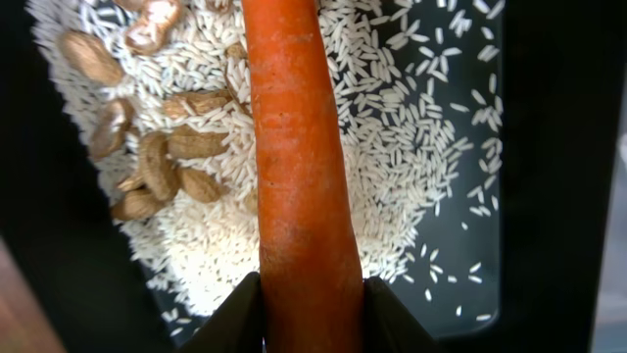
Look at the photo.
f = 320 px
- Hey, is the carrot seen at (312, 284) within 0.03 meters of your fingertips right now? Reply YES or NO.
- YES
